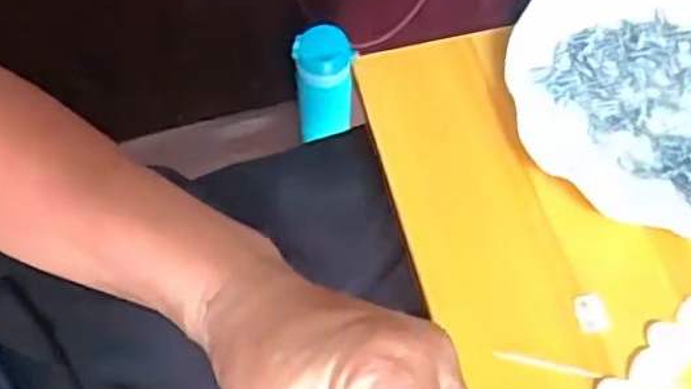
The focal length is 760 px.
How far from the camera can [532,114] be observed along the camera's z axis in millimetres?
420

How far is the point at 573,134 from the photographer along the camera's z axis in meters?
0.424

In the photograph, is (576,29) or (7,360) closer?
(7,360)

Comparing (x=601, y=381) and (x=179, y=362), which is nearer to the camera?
(x=601, y=381)

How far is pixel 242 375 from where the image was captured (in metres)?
0.270

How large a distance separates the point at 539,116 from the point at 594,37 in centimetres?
7.1

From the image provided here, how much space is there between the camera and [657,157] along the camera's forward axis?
42.5cm

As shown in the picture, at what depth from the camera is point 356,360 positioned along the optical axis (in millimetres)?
252

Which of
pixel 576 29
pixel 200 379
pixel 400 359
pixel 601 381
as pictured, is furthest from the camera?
pixel 576 29

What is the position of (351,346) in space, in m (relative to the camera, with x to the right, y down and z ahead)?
(0.002, 0.051, 0.256)

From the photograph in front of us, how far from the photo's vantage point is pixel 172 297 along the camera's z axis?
29.9 centimetres

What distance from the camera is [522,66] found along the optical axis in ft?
1.418

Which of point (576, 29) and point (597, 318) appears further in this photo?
point (576, 29)

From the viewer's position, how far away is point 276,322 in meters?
0.276

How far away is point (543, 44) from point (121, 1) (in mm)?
637

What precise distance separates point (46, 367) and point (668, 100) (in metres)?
0.374

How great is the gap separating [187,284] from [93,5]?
733 mm

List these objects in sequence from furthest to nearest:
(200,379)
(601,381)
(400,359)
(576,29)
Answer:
(576,29), (200,379), (601,381), (400,359)

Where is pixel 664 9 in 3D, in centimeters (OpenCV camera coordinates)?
(18.7, -10.9, 46.8)

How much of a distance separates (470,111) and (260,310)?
211 mm

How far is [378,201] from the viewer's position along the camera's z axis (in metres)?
0.472

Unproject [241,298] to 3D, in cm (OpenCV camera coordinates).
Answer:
(-4.0, 4.0, 28.9)

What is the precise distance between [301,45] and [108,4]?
285mm
